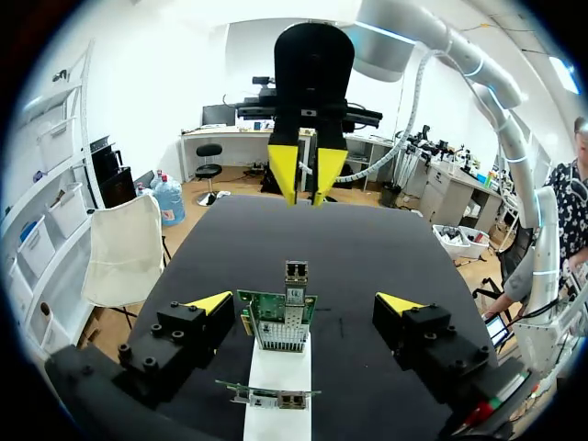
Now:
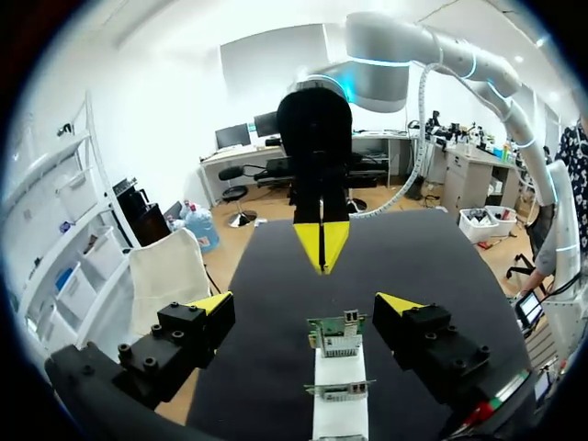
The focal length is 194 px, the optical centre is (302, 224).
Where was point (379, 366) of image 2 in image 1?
[330, 369]
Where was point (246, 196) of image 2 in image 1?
[219, 175]
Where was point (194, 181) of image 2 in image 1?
[171, 153]
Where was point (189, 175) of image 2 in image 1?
[168, 146]
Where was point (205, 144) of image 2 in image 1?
[190, 118]
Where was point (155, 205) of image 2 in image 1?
[127, 168]
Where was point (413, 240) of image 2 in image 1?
[383, 236]
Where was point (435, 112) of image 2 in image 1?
[426, 127]
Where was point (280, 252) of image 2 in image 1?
[236, 225]
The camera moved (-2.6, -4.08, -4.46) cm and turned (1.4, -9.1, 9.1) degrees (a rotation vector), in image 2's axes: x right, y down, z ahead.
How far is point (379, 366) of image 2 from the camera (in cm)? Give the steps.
Match in image 1: (330, 369)
Lens distortion: too large to triangulate
Depth by eye: about 23.8 cm
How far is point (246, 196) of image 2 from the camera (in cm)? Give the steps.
Match in image 1: (219, 175)
Lens distortion: too large to triangulate
Depth by eye: about 294.0 cm
